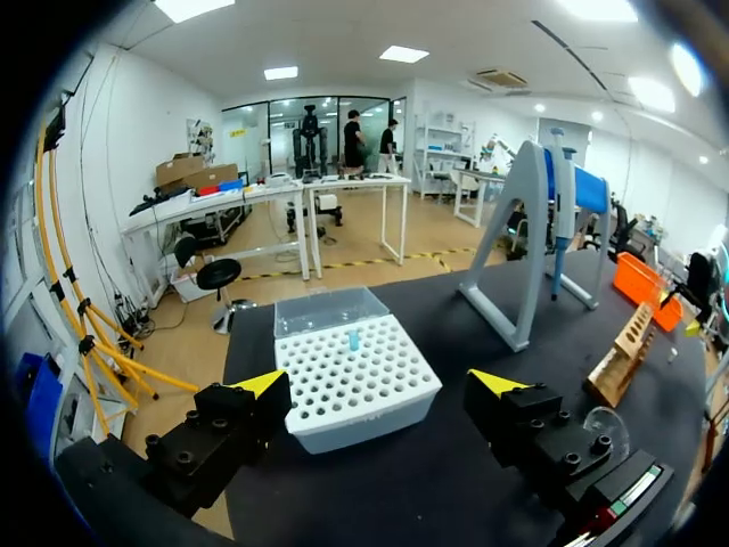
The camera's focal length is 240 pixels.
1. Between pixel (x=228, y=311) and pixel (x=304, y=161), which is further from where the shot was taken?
pixel (x=304, y=161)
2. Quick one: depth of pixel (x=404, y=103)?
approximately 4.02 metres
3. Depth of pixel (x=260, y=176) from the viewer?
approximately 4.65 metres
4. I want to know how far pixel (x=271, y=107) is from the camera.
approximately 3.91 metres
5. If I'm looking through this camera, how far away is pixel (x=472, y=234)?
approximately 2.86 metres
